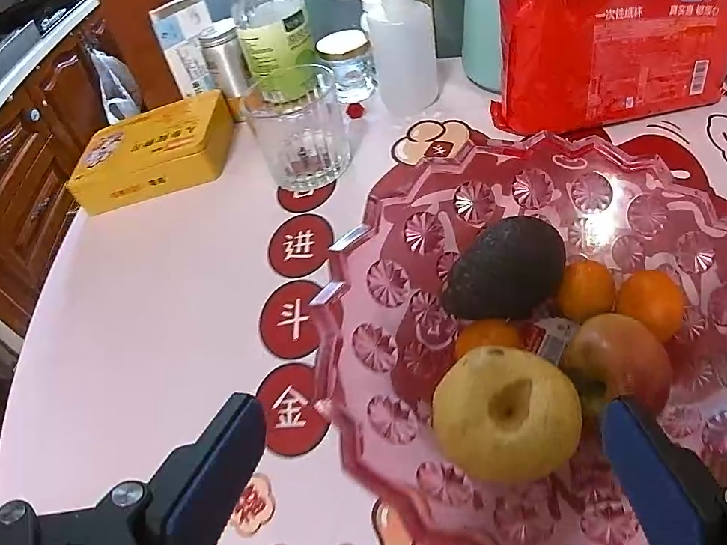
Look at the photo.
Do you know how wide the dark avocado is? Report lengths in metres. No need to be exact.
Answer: 0.07
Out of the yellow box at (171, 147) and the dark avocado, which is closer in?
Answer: dark avocado
